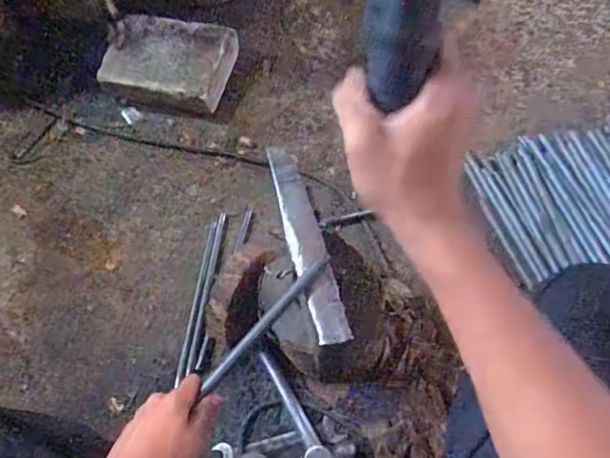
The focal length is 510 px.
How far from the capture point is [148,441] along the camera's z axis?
483mm

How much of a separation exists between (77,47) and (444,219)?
1.215 meters

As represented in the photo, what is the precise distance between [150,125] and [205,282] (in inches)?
17.20

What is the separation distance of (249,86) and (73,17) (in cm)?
45.1

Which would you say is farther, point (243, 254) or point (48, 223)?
point (48, 223)

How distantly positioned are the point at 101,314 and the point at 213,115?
0.506 meters

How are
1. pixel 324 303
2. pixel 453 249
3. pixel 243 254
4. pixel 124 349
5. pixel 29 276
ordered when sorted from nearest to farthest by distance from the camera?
pixel 453 249 → pixel 324 303 → pixel 243 254 → pixel 124 349 → pixel 29 276

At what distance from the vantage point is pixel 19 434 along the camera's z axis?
0.955 metres

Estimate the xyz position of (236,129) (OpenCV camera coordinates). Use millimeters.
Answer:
(-158, -229, 1184)

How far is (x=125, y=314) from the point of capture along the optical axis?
1.020 meters

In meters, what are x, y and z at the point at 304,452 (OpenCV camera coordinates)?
(-0.001, 0.380, 0.868)

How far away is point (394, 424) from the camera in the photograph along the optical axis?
871 mm

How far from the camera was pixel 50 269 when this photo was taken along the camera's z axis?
3.581 ft

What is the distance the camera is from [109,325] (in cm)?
101.4

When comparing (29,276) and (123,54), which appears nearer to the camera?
(29,276)

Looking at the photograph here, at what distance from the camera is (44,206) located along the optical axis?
45.15 inches

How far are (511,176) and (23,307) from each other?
1.041 metres

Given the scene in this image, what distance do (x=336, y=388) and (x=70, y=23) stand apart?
1.040 metres

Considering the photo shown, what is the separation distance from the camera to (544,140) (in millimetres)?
1070

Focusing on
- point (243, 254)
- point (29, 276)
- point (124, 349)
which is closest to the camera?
point (243, 254)

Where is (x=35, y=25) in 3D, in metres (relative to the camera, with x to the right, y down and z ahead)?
(-0.649, -0.489, 1.230)

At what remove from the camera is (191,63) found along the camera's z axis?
116.3cm

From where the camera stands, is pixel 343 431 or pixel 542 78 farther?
pixel 542 78
